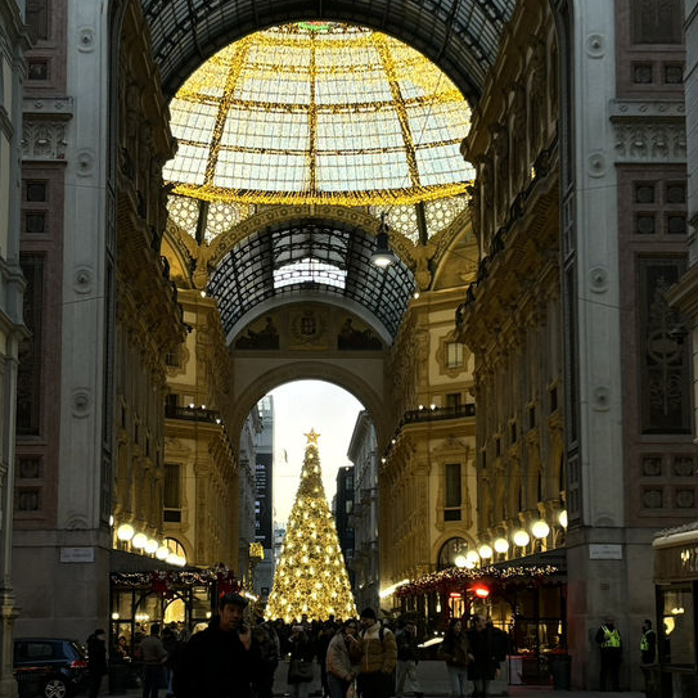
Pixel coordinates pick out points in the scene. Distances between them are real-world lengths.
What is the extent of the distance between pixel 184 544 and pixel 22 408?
125 ft

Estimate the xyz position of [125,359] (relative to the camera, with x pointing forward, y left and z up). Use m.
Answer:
(45.97, 6.47, -0.30)

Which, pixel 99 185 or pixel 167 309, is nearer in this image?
pixel 99 185

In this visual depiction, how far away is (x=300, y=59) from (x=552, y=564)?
140 ft

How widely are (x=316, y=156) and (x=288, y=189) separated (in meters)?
2.12

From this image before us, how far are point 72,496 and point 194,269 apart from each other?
4207 cm

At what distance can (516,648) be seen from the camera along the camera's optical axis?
43759mm

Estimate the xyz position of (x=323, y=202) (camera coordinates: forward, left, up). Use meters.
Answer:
(76.50, 1.24, 7.04)

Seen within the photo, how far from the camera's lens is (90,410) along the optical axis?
113ft

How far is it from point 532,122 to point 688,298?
837 inches

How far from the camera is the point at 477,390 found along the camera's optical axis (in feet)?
187

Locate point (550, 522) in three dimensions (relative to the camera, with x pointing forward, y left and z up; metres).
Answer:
(41.61, -5.28, -4.54)

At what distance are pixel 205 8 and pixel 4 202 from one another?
30.6 metres

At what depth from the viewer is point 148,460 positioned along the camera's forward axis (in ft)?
171

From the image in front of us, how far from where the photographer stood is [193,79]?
7184cm

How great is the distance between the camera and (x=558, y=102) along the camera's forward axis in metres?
38.5

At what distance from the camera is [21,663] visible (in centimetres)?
2986

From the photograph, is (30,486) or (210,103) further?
(210,103)

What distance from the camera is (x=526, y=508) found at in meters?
44.4

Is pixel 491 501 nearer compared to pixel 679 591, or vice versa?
pixel 679 591

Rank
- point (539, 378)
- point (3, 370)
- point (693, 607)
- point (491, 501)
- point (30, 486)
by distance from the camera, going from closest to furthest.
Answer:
point (693, 607)
point (3, 370)
point (30, 486)
point (539, 378)
point (491, 501)

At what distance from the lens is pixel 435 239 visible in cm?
7563

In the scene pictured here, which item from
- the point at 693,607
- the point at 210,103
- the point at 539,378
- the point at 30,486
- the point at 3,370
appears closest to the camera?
the point at 693,607
